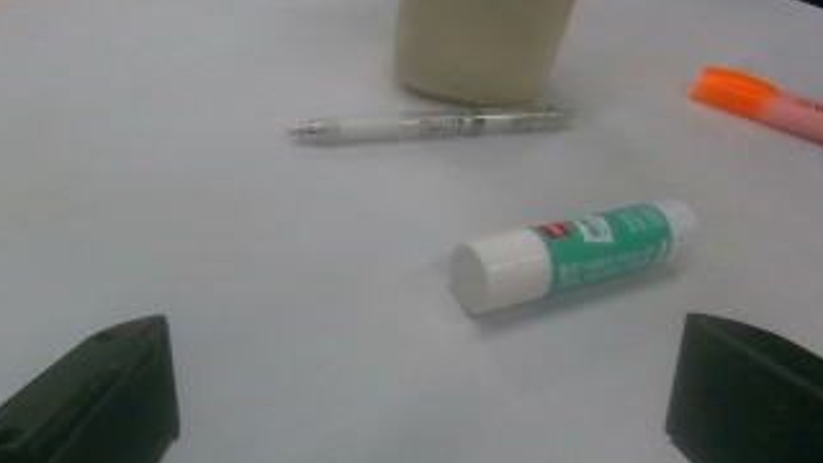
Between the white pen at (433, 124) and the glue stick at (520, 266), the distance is 11 cm.
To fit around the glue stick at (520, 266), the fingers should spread 2 cm.
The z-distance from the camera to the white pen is 27 cm.
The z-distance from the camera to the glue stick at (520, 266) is 19 cm.
